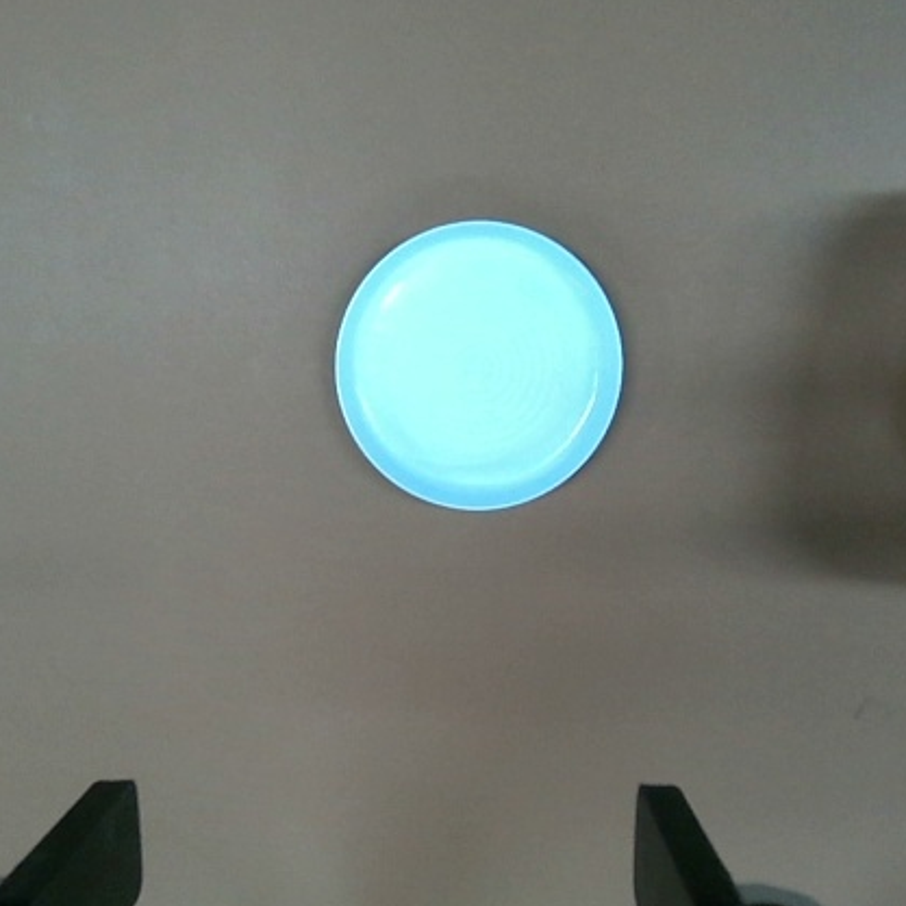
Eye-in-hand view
Prompt: i need the depth for the blue plate at (x=479, y=346)
Response: 55.0 cm

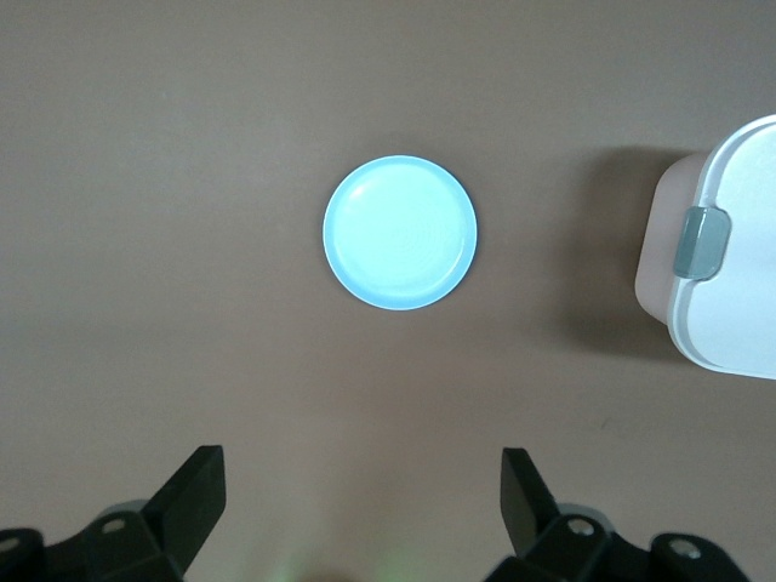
Prompt: i need the depth for the blue plate at (x=400, y=223)
Response: 57.3 cm

